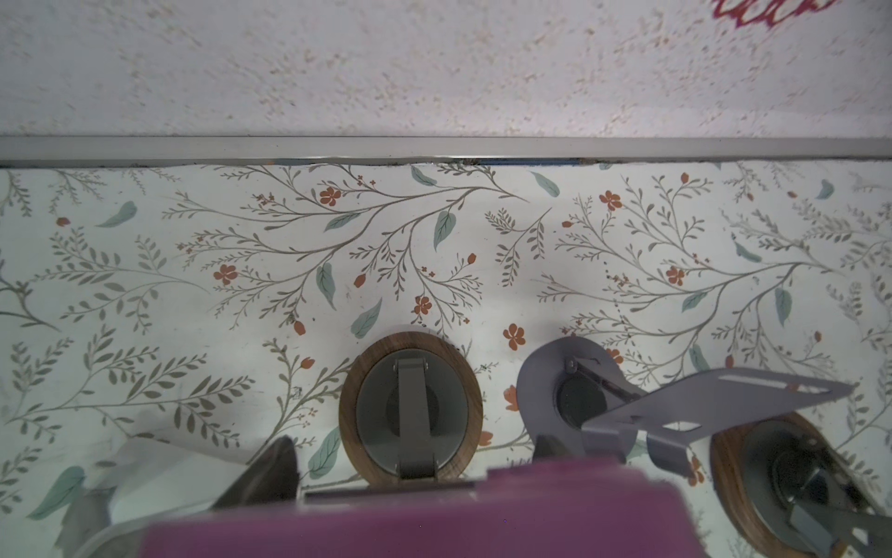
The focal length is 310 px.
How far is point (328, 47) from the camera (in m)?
0.221
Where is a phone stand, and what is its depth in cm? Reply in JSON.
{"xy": [377, 410], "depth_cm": 19.6}
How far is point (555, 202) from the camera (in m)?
0.263
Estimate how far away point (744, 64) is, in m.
0.263
